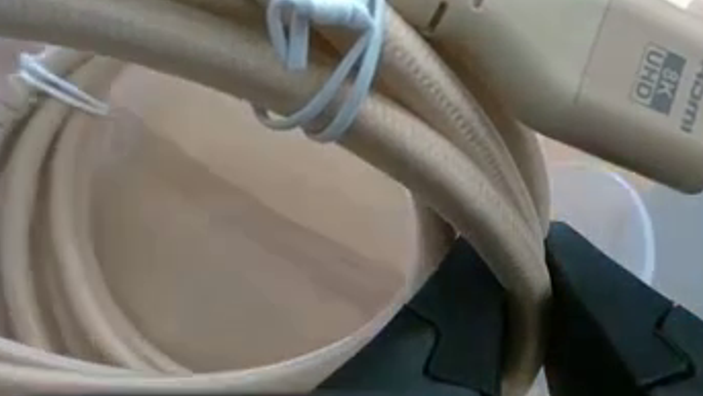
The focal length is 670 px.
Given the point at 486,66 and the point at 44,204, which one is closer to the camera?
the point at 486,66

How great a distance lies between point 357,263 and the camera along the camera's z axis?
0.212m

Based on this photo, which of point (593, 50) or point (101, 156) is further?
point (101, 156)

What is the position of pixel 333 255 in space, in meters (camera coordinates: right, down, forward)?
(-0.005, 0.017, 0.214)

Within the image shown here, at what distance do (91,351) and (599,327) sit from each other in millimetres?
157

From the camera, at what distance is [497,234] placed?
0.083 metres

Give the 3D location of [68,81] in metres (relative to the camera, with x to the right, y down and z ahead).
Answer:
(-0.076, -0.033, 0.196)

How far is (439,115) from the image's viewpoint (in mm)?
80

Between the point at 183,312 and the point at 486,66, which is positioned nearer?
the point at 486,66

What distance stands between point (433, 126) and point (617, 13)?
0.029 m

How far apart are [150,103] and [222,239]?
0.056 meters

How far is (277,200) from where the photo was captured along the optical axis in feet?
0.728

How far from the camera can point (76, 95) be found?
0.199 meters

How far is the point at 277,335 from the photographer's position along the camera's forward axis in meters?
0.205

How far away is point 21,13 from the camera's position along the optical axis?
2.88 inches

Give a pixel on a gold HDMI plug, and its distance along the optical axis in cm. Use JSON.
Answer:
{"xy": [677, 87], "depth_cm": 8.0}

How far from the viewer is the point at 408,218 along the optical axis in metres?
0.216

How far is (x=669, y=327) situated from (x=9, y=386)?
0.150 meters
